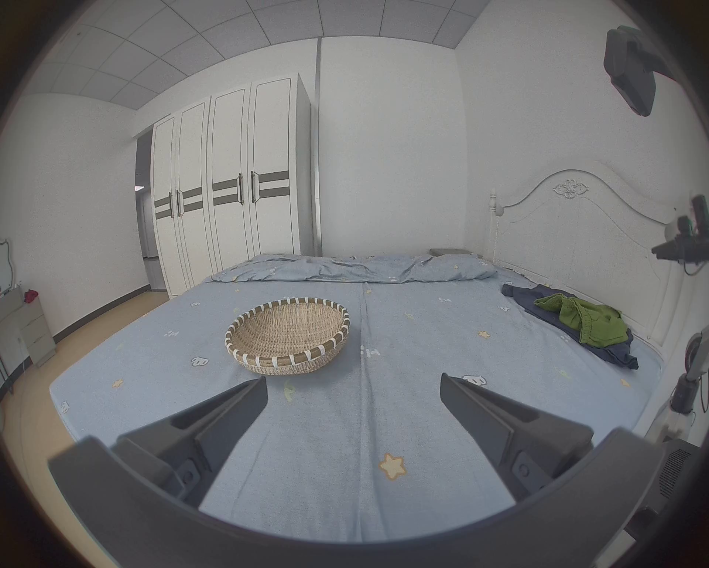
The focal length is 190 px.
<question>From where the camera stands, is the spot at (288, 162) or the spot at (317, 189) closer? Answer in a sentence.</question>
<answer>The nearer to the camera, of the spot at (288, 162) and the spot at (317, 189), is the spot at (288, 162).</answer>
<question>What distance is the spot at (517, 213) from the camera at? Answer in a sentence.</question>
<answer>The spot at (517, 213) has a depth from the camera of 1.01 m.</answer>
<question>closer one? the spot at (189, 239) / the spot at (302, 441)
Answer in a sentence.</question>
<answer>Of the spot at (189, 239) and the spot at (302, 441), nearest the camera position is the spot at (302, 441).</answer>
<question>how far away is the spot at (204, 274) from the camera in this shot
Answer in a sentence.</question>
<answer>Relative to the camera, the spot at (204, 274) sits at a depth of 1.47 m.</answer>
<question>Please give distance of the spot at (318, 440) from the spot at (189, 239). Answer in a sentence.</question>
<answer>The distance separating the spot at (318, 440) and the spot at (189, 239) is roughly 1.91 m.</answer>
